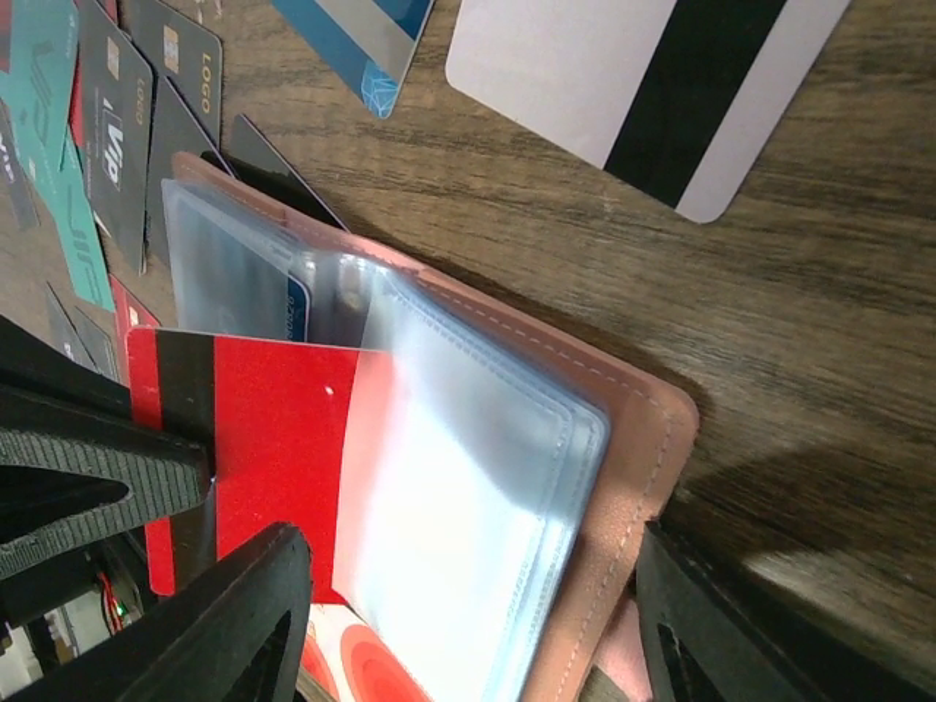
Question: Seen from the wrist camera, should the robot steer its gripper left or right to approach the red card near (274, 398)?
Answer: left

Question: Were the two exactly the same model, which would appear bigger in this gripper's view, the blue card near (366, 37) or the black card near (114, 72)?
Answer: the blue card

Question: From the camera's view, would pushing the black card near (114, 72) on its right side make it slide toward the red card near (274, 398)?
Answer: no

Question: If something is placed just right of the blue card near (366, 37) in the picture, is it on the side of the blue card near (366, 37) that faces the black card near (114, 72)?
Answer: no

